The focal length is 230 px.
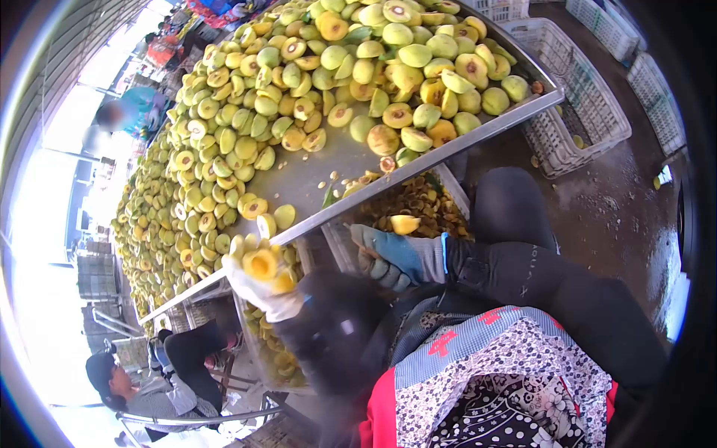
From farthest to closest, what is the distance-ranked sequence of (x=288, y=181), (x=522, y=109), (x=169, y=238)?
(x=169, y=238), (x=288, y=181), (x=522, y=109)

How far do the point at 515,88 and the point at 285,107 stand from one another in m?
0.502

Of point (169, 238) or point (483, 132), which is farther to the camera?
point (169, 238)

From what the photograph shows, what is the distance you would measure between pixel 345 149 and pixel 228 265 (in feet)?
1.074

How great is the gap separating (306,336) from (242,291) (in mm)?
121

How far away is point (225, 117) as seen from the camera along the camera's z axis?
48.3 centimetres

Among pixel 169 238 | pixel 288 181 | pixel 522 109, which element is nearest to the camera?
pixel 522 109

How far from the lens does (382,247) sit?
31.5 centimetres

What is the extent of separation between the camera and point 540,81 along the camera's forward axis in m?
0.274

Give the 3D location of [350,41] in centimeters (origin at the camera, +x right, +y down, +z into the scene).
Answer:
(1.0, -39.7, 39.4)

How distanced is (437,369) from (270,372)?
74.7cm

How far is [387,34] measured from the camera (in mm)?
329

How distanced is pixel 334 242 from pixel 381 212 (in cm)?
15.9

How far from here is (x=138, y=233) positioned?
703 millimetres

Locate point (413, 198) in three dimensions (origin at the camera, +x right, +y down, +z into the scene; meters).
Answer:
(0.186, -0.062, 0.614)

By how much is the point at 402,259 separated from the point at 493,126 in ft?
0.871

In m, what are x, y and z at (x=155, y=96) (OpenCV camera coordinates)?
(-1.356, -0.883, 1.010)

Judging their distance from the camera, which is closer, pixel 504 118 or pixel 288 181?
pixel 504 118

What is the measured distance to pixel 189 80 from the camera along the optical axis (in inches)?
19.66

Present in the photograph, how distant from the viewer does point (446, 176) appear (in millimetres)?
497

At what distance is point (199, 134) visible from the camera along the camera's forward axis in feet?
1.615

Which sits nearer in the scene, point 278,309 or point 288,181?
point 278,309

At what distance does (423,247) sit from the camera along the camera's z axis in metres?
0.290
